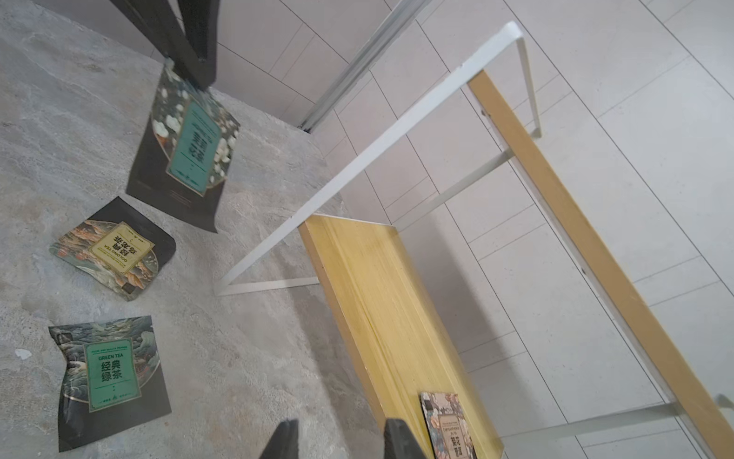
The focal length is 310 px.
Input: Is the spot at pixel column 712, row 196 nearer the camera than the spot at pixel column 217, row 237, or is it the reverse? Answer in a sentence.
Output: From the camera's viewpoint, the closer of the spot at pixel column 712, row 196 and the spot at pixel column 217, row 237 is the spot at pixel column 217, row 237.
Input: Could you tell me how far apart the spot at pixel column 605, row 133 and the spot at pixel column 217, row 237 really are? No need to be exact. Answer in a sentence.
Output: A string stretched from the spot at pixel column 605, row 133 to the spot at pixel column 217, row 237 would measure 62 cm.
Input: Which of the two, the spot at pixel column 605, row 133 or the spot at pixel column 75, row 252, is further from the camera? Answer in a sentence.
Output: Depth comparison of the spot at pixel column 605, row 133 and the spot at pixel column 75, row 252: the farther is the spot at pixel column 605, row 133.
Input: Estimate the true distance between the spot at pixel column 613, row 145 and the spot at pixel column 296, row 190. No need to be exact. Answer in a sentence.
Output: The distance separating the spot at pixel column 613, row 145 and the spot at pixel column 296, row 190 is roughly 54 cm.
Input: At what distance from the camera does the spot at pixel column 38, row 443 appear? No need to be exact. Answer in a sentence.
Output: From the viewpoint of this photo, the spot at pixel column 38, row 443 is 19 cm away.
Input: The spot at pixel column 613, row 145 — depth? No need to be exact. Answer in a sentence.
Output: The z-distance from the camera to the spot at pixel column 613, row 145 is 55 cm.
